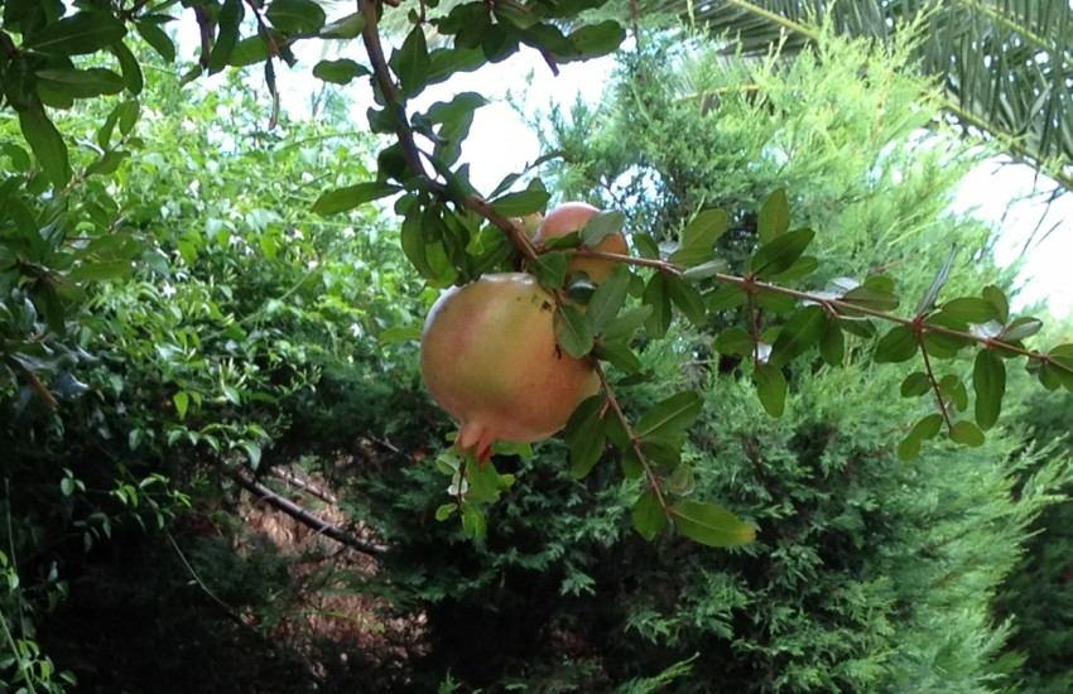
Operator: the glossy leaf at (78, 34), width
Answer in cm.
Robot: Roughly 2.1cm.
Operator: Give me the longest visible dimension of the tree branch at (633, 438). Answer in cm.
Robot: Roughly 8.9cm.
Operator: distance from camera to the fallen branch at (308, 517)? Answer in cm.
Robot: Roughly 272.3cm.
Operator: the shaded leaf at (711, 524), width
Answer in cm.
Robot: Roughly 2.0cm.
Operator: i wonder if the ripe pomegranate at (501, 362) is wider than 4.2cm
Robot: Yes.
Operator: depth from camera for the tree branch at (633, 438)
Answer in cm.
Robot: Roughly 90.1cm.
Operator: How far is it from the tree branch at (633, 438) over to the ripe pomegranate at (501, 362)? Answer in cm.
Robot: Roughly 12.3cm.
